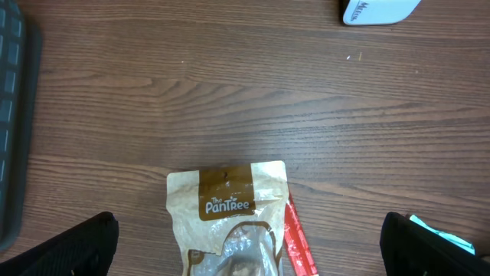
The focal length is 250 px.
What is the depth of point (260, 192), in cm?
31.1
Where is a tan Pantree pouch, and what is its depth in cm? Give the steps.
Pixel: (227, 200)
Edge pixels: (172, 218), (283, 218)
Size in pixels = 283 - 172 = 111 px
Real size ~ 14.2 cm
Depth = focal length * real size / size in pixels = 250 * 14.2 / 111 = 32.0 cm
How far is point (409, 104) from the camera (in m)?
0.34
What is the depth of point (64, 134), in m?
0.35
